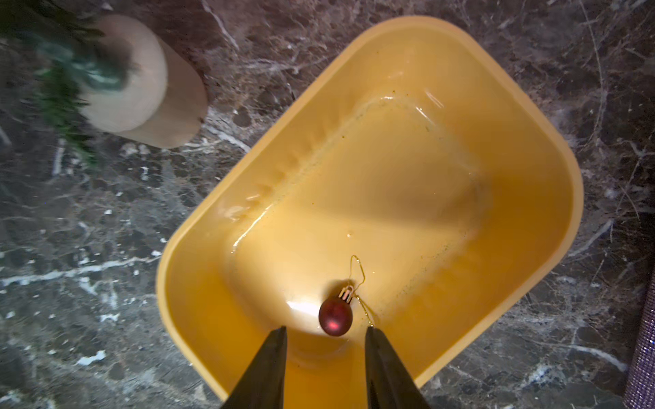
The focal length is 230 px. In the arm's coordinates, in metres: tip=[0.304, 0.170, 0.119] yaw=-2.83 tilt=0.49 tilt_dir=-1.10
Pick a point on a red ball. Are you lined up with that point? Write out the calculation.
Red ball: at (335, 313)
Spot straight below the gripper: (335, 275)
Error right in the picture ≈ 0.001 m
Error up in the picture ≈ -0.022 m
Picture right, in the arm's axes = (cos(yaw), sin(yaw)) = (cos(-2.83), sin(-2.83)) = (-0.952, -0.307)
Picture up, in the arm's axes = (-sin(yaw), cos(yaw)) = (0.307, -0.952)
Move = error right · picture right + error up · picture up = 0.001 · (-0.952, -0.307) + (-0.022) · (0.307, -0.952) = (-0.008, 0.021) m
Goal = tip + move = (0.304, 0.170) + (-0.008, 0.021) = (0.296, 0.191) m
Distance to move = √((-0.008)² + 0.021²) = 0.022 m
Lined up (within 0.02 m)? 0.022 ≥ 0.02, so no
